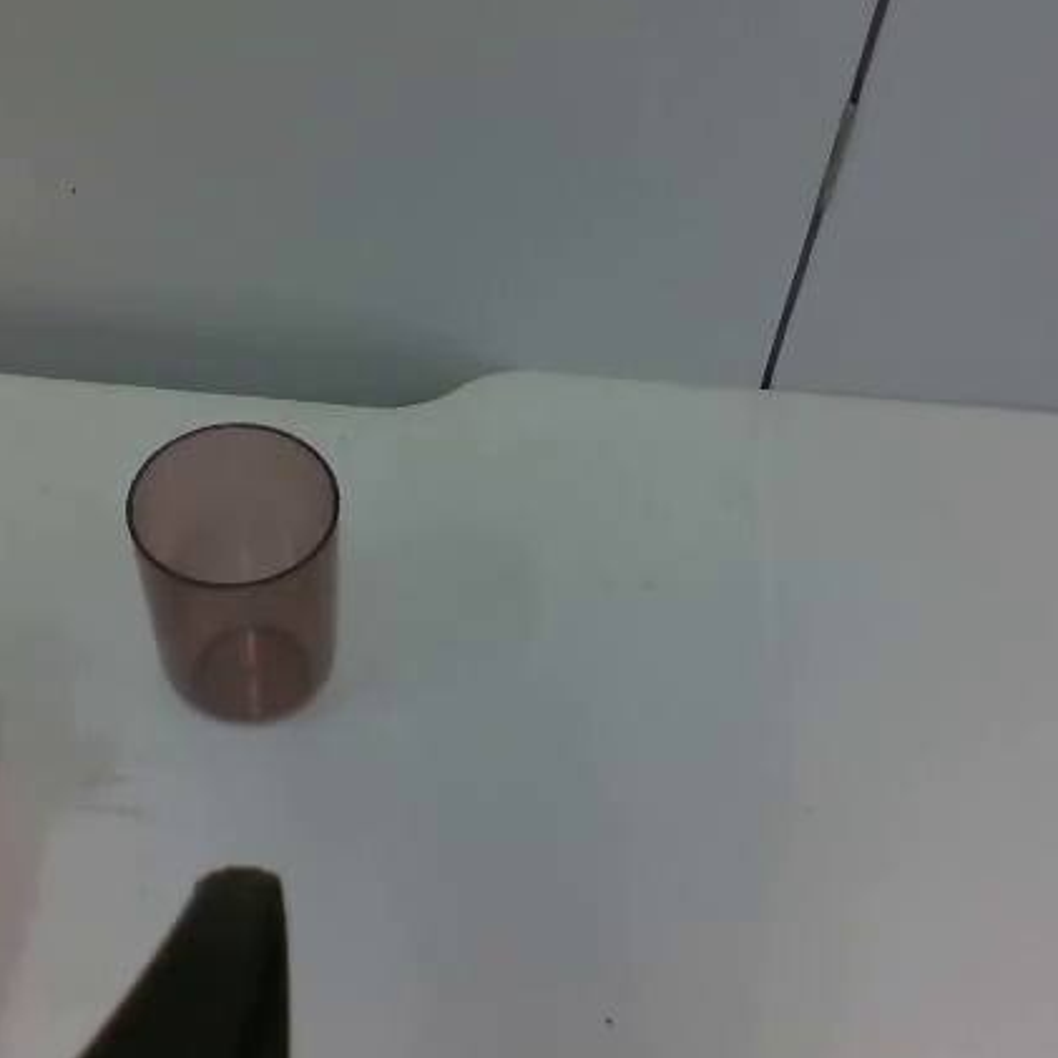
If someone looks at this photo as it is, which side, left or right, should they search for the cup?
left
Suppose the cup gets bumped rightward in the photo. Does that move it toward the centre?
yes
